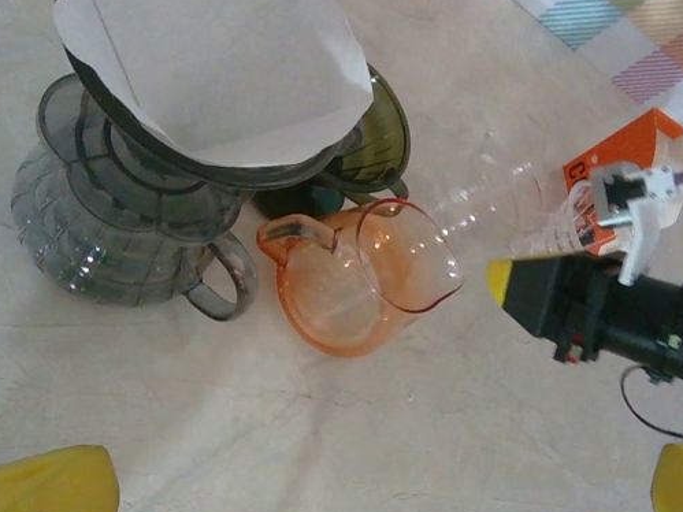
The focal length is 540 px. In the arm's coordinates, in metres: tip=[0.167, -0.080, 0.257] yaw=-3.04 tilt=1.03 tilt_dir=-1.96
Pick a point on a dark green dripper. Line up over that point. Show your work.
Dark green dripper: pixel (385, 145)
Where the gripper would land: (87, 489)
Error right in the image ≈ 0.133 m
Error up in the image ≈ 0.223 m
Image right, in the arm's axes = (cos(yaw), sin(yaw)) = (cos(-3.04), sin(-3.04)) = (-0.995, -0.101)
Image up, in the arm's axes = (-sin(yaw), cos(yaw)) = (0.101, -0.995)
Move = error right × image right + error up × image up = 0.133 × (-0.995, -0.101) + 0.223 × (0.101, -0.995) = (-0.110, -0.235) m
Goal = tip + move = (0.167, -0.080) + (-0.110, -0.235) = (0.057, -0.315) m
Length of the move = √((-0.110)² + (-0.235)²) = 0.259 m
Lined up already (within 0.02 m)? 0.259 ≥ 0.02, so no
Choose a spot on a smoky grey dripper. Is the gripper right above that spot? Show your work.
Smoky grey dripper: pixel (185, 164)
Where the gripper would land: (87, 489)
Error right in the image ≈ -0.022 m (as if seen from straight overhead; perspective puts the point's pixel right of the landing spot)
Error up in the image ≈ 0.095 m
Image right, in the arm's axes = (cos(yaw), sin(yaw)) = (cos(-3.04), sin(-3.04)) = (-0.995, -0.101)
Image up, in the arm's axes = (-sin(yaw), cos(yaw)) = (0.101, -0.995)
Move = error right × image right + error up × image up = -0.022 × (-0.995, -0.101) + 0.095 × (0.101, -0.995) = (0.031, -0.092) m
Goal = tip + move = (0.167, -0.080) + (0.031, -0.092) = (0.198, -0.172) m
Length of the move = √(0.031² + (-0.092)²) = 0.097 m
Lined up (within 0.02 m)? 0.097 ≥ 0.02, so no
